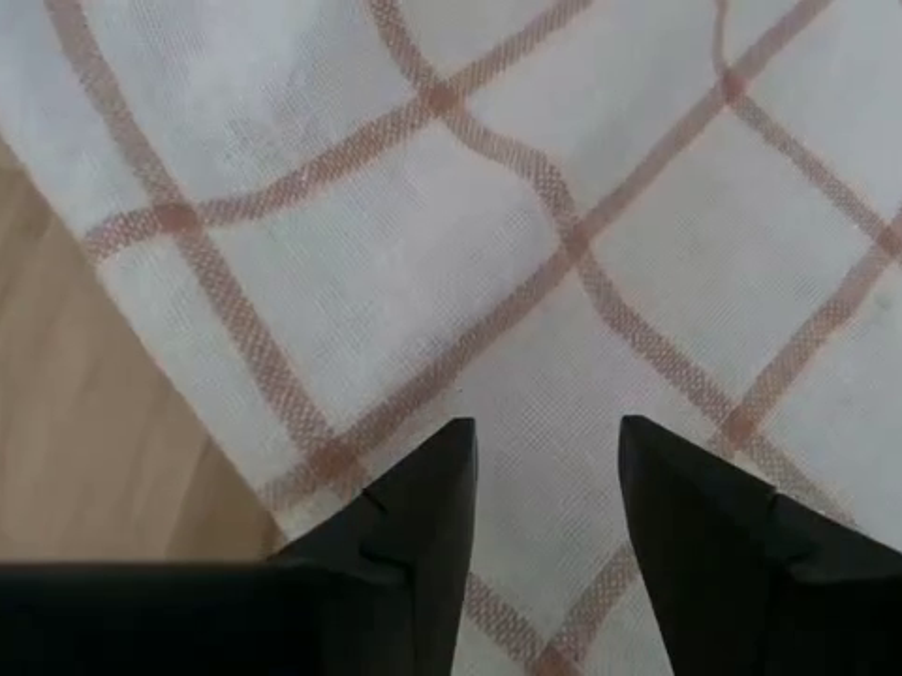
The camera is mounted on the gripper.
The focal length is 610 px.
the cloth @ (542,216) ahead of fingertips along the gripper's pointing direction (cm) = 4.1
